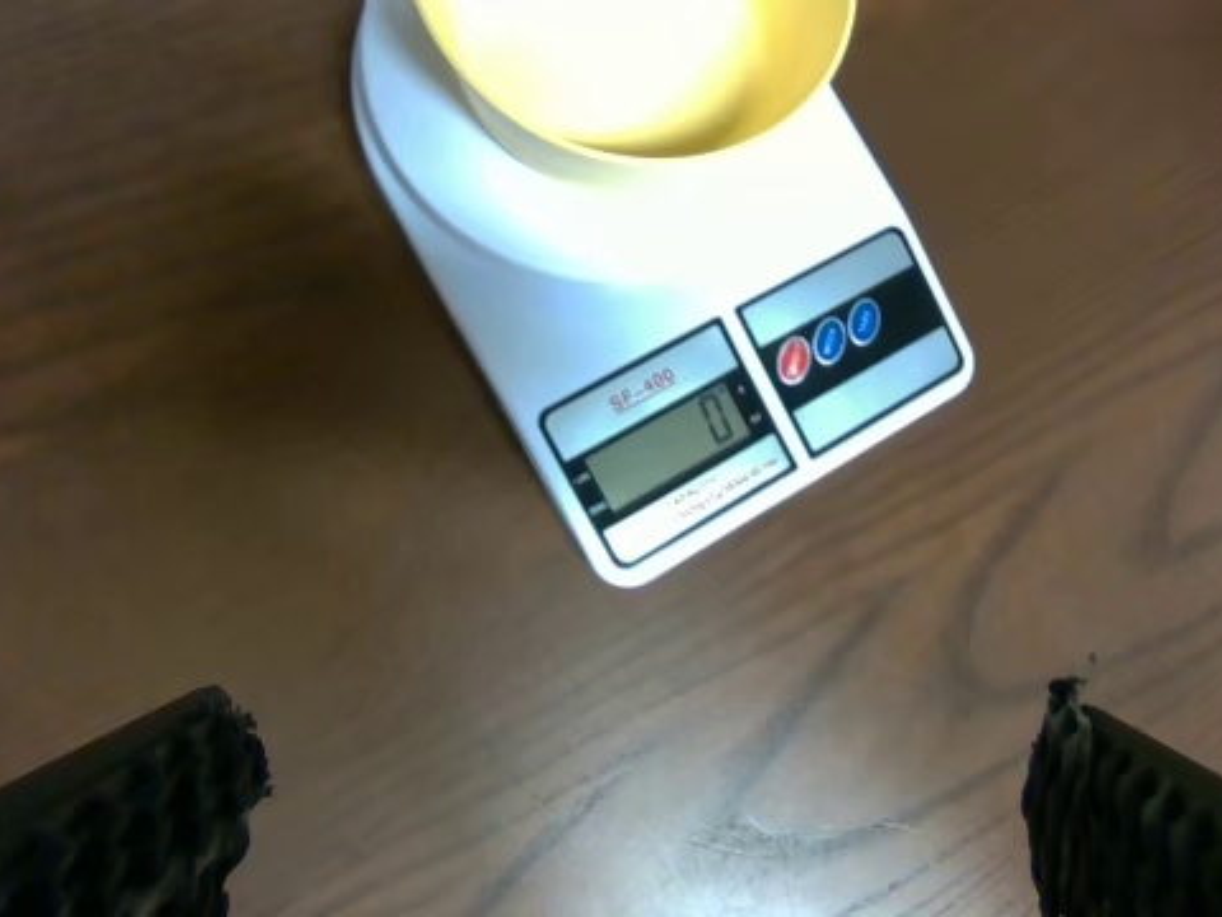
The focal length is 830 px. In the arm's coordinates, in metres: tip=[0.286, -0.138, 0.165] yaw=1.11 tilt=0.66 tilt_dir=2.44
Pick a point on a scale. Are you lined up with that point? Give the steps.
Scale: pixel (703, 314)
Spot straight below the gripper: (551, 660)
Gap right in the picture ≈ 0.043 m
Gap up in the picture ≈ 0.109 m
Picture right, in the arm's axes = (cos(yaw), sin(yaw)) = (cos(1.11), sin(1.11)) = (0.445, 0.896)
Picture up, in the arm's axes = (-sin(yaw), cos(yaw)) = (-0.896, 0.445)
Move = gap right × picture right + gap up × picture up = 0.043 × (0.445, 0.896) + 0.109 × (-0.896, 0.445) = (-0.079, 0.087) m
New position = tip + move = (0.286, -0.138) + (-0.079, 0.087) = (0.207, -0.051) m
Length of the move = √((-0.079)² + 0.087²) = 0.118 m
Lined up (within 0.02 m)? 0.118 ≥ 0.02, so no
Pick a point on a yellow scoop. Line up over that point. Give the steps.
Yellow scoop: pixel (619, 85)
Spot straight below the gripper: (551, 660)
Gap right in the picture ≈ 0.013 m
Gap up in the picture ≈ 0.174 m
Picture right, in the arm's axes = (cos(yaw), sin(yaw)) = (cos(1.11), sin(1.11)) = (0.445, 0.896)
Picture up, in the arm's axes = (-sin(yaw), cos(yaw)) = (-0.896, 0.445)
Move = gap right × picture right + gap up × picture up = 0.013 × (0.445, 0.896) + 0.174 × (-0.896, 0.445) = (-0.150, 0.089) m
New position = tip + move = (0.286, -0.138) + (-0.150, 0.089) = (0.136, -0.049) m
Length of the move = √((-0.150)² + 0.089²) = 0.174 m
Lined up already (within 0.02 m)? 0.174 ≥ 0.02, so no
